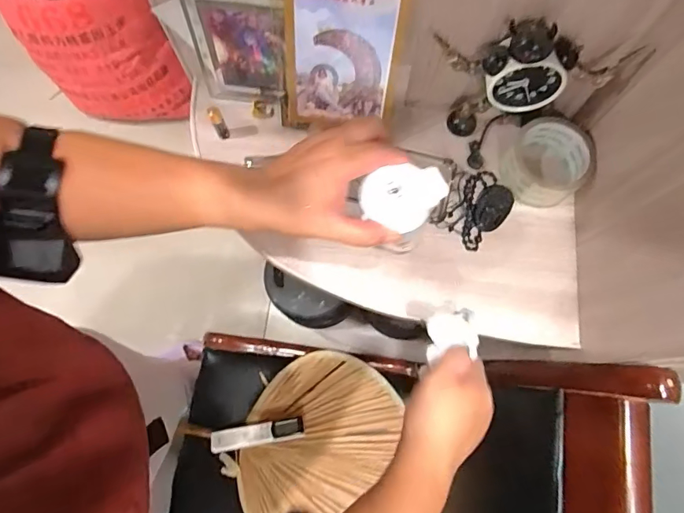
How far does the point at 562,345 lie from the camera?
0.458 m

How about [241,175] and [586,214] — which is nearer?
[241,175]

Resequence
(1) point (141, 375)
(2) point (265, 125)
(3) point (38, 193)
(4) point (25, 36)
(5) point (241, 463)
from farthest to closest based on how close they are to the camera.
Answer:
(4) point (25, 36) > (1) point (141, 375) > (5) point (241, 463) > (2) point (265, 125) > (3) point (38, 193)

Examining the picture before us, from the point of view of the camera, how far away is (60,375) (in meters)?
0.269

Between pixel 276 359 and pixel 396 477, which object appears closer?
pixel 396 477

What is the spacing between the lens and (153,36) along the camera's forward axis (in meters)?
1.201

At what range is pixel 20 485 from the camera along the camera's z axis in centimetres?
22.8

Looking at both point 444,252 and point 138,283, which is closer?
point 444,252

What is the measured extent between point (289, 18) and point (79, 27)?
38.20 inches

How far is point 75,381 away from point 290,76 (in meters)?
0.355

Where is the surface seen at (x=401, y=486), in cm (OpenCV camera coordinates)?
(4.3, 16.4, 31.7)

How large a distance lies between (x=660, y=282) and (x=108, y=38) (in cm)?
132.0

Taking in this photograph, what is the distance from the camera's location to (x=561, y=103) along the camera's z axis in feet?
1.637

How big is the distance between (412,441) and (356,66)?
0.357 m

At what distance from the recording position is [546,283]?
476 mm

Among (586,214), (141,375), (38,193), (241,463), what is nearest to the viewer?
(38,193)

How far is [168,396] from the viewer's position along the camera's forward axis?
83.8cm

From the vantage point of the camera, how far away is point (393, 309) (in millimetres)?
467

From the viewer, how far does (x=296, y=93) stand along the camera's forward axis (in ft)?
1.594

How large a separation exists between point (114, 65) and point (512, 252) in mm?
1211

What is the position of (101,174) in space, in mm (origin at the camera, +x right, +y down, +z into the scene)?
(-176, -60, 324)

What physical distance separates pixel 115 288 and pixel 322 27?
1.174 meters

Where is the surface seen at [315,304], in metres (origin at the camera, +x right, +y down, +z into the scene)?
(-0.059, 0.106, 0.982)
